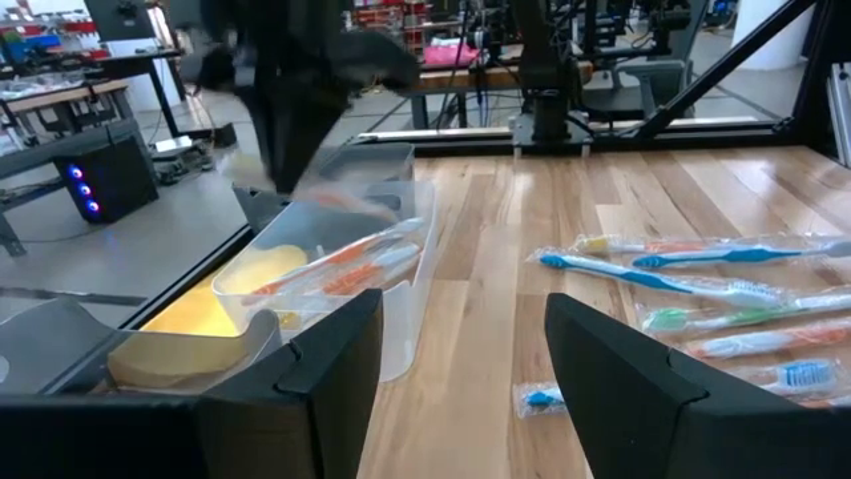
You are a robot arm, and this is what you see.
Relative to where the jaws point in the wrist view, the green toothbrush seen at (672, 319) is 106 mm down.
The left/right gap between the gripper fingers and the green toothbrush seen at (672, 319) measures 170 mm right.
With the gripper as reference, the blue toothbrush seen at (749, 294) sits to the right.
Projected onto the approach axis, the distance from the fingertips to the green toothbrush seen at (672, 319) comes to 184 mm.
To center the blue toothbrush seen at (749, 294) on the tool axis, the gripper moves 233 mm right and 92 mm down.
